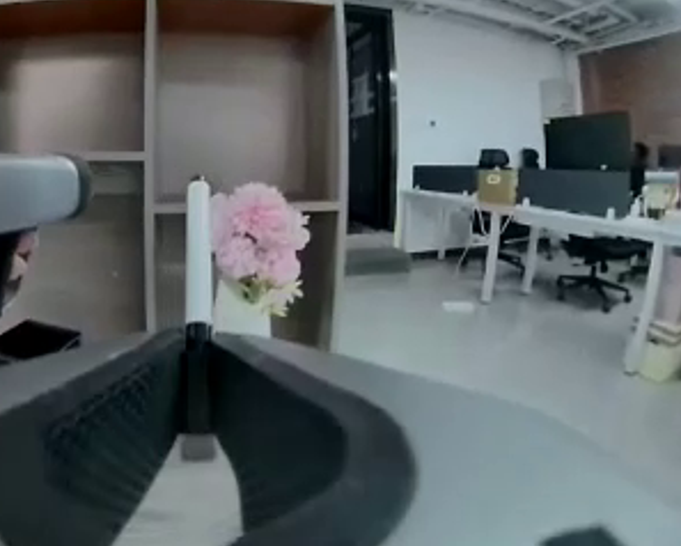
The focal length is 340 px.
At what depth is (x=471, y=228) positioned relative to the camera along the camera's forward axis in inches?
145.17

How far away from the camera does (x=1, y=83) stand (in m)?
0.303

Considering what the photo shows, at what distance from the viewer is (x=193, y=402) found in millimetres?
112

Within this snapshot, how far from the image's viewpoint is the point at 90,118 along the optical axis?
0.390m

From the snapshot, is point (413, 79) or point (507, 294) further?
point (413, 79)

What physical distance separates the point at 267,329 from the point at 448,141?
3.874m

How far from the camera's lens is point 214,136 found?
48.1cm

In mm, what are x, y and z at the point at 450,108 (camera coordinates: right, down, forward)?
(1299, -1695, 3662)

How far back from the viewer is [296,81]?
50.6 centimetres

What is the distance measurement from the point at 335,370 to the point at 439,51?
4243mm

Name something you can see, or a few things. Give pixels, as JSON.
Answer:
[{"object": "marker", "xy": [200, 255]}]

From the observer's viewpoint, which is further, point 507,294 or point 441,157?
point 441,157

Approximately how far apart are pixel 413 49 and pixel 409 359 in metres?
3.059

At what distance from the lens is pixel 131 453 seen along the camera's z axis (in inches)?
3.27

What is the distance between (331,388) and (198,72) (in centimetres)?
52.4

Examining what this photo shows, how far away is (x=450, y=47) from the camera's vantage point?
3.471 meters

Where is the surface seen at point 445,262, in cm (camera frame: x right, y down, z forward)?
(108.5, -8.2, 379.0)

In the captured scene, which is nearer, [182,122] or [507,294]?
[182,122]
